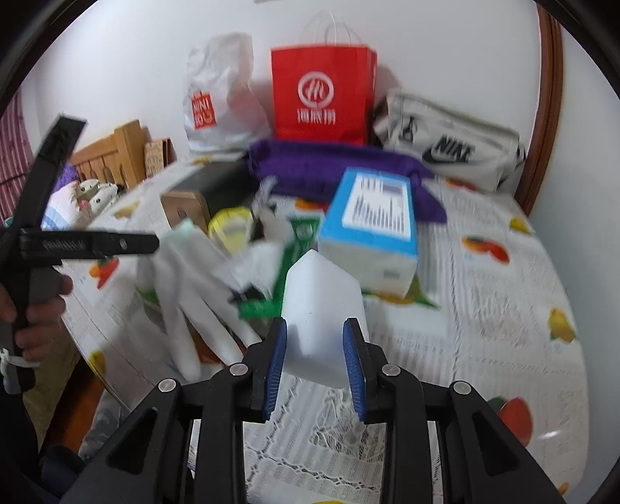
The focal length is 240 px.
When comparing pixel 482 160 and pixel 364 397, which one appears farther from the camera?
pixel 482 160

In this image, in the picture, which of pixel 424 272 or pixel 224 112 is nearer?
pixel 424 272

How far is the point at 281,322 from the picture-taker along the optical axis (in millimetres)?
107

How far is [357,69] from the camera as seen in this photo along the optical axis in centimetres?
37.7

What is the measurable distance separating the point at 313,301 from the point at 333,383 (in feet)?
0.16

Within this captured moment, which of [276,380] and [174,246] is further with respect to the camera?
[174,246]

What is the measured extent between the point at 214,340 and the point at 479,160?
0.56 m

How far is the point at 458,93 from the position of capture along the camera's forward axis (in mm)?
415

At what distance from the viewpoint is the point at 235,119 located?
476 millimetres

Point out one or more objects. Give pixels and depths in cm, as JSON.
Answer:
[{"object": "white sponge block", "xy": [322, 306], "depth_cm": 13.1}]

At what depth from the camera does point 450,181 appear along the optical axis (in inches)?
17.79

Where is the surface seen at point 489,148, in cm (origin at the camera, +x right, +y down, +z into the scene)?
(38.1, -25.2, 37.2)

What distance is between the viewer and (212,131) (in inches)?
19.33

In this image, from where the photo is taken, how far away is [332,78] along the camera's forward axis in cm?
40.6

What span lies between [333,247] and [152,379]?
0.19 m

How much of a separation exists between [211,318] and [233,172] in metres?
0.22

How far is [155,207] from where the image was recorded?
34.6 centimetres

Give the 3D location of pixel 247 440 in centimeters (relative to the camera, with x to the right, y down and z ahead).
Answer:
(-4.5, 11.8, 12.3)
